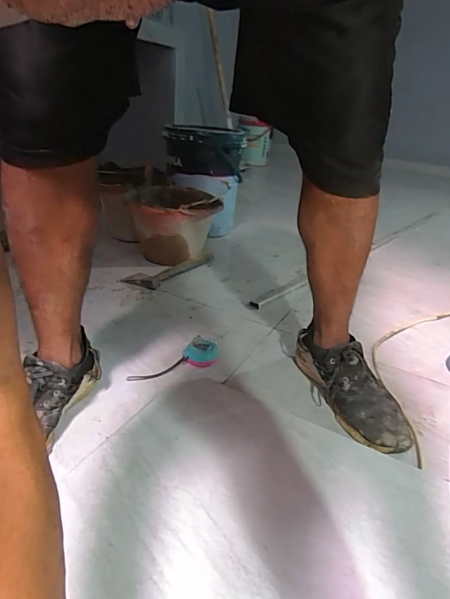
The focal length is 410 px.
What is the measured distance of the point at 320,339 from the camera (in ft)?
2.464

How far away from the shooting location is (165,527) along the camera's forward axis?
0.497 meters

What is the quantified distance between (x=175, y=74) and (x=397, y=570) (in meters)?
2.479

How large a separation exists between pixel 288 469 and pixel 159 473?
185 mm

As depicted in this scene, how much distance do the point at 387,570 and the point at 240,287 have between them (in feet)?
2.735

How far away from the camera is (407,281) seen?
1.358m

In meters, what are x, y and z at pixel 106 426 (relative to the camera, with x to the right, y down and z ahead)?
(-0.191, 0.205, 0.657)

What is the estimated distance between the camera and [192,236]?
4.198ft

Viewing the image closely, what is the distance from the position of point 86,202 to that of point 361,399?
1.777 ft

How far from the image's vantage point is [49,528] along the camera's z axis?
0.852 ft

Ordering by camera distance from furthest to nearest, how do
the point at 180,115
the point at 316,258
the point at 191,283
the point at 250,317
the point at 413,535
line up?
the point at 180,115
the point at 191,283
the point at 250,317
the point at 316,258
the point at 413,535

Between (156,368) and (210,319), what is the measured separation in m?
0.238

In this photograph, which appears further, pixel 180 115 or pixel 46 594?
pixel 180 115

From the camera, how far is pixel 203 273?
4.109ft

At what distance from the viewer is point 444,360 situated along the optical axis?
3.035 ft

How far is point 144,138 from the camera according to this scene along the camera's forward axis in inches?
60.41

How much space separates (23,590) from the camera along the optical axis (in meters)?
0.230

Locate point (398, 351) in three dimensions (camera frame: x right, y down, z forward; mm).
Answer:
(408, 123, 956)

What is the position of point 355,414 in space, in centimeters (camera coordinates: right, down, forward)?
(22.2, 19.6, 69.0)

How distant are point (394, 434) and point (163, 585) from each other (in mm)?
410

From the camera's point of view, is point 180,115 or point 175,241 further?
point 180,115

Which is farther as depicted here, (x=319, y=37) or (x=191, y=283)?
(x=191, y=283)

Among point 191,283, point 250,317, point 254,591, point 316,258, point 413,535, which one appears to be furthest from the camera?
point 191,283
